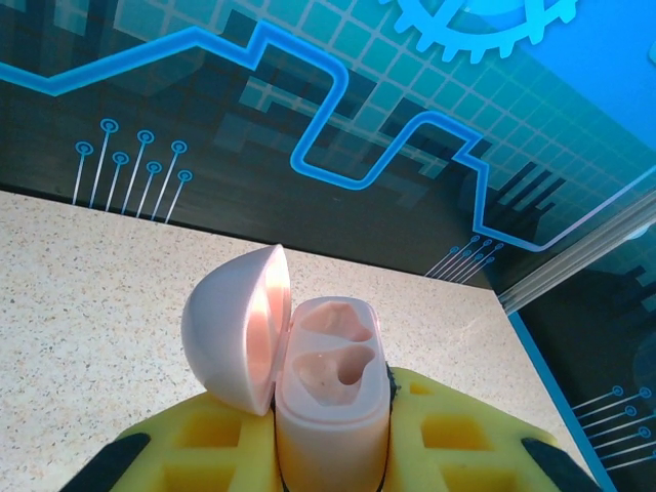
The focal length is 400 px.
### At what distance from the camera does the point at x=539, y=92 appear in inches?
approx. 20.2 in

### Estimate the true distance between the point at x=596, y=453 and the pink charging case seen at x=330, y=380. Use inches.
approx. 36.2 in

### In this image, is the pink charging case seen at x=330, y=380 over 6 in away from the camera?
no

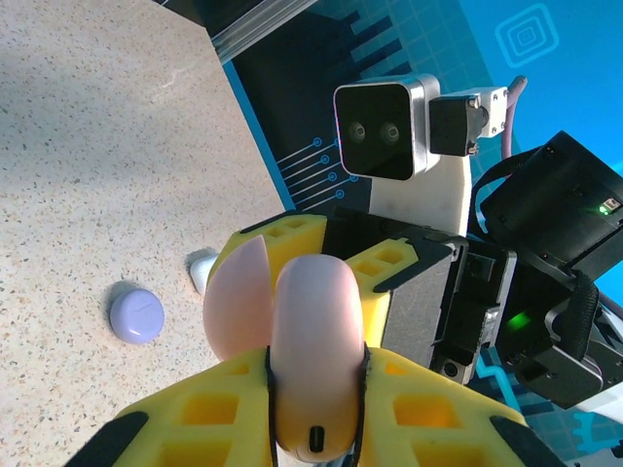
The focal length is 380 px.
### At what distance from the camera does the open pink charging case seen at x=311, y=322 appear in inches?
approx. 3.0 in

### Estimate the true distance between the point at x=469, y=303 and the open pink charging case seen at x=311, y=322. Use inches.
approx. 4.0 in

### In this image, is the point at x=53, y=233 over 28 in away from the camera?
no

